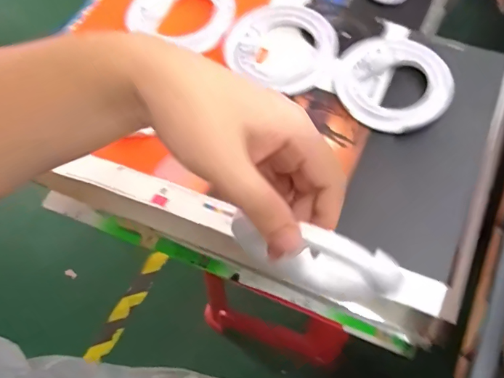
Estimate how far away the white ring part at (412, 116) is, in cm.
52.7
